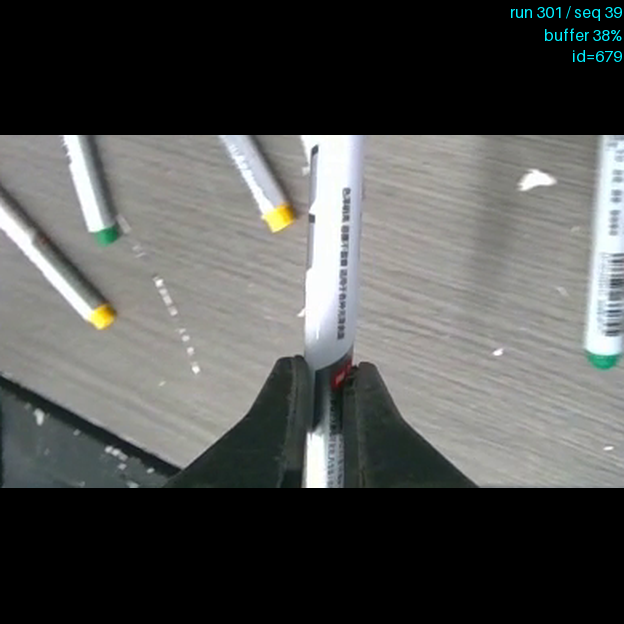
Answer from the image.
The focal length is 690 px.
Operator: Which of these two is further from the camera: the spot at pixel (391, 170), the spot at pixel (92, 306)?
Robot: the spot at pixel (92, 306)
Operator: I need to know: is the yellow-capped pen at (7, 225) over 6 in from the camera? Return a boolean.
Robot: true
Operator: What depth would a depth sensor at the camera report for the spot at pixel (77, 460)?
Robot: 15.8 in
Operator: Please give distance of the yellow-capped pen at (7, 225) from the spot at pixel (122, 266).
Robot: 2.6 in
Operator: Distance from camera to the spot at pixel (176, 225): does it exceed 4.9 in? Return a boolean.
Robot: true
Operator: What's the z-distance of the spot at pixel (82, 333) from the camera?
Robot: 14.0 in
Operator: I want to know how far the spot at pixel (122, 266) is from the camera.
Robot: 12.7 in
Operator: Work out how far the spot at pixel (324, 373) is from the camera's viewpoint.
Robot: 5.1 in
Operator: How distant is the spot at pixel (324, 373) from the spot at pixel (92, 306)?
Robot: 9.1 in
